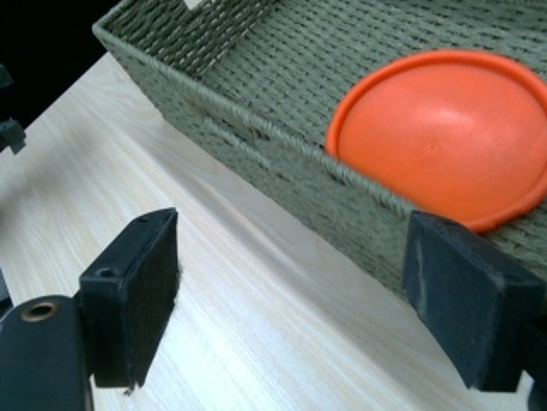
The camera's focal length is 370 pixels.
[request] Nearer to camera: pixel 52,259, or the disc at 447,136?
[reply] disc at 447,136
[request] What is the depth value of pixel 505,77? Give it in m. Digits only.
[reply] 0.265
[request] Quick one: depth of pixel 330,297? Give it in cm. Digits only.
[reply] 25.6
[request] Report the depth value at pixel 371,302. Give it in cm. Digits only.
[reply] 24.5
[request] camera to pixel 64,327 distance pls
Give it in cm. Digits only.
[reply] 6.0
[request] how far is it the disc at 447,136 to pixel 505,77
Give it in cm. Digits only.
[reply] 5.5
